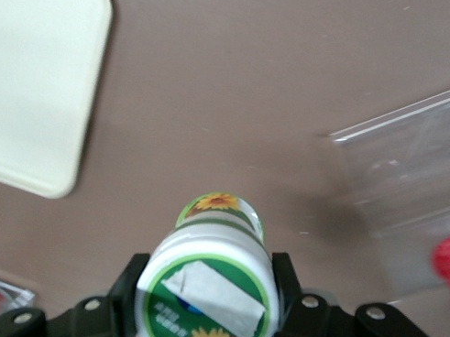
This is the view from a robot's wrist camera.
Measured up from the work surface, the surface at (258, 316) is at 295 mm.
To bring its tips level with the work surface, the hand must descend 267 mm.
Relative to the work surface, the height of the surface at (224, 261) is 291 mm.
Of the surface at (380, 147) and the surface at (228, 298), the surface at (380, 147) is lower.
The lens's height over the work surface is 403 mm.
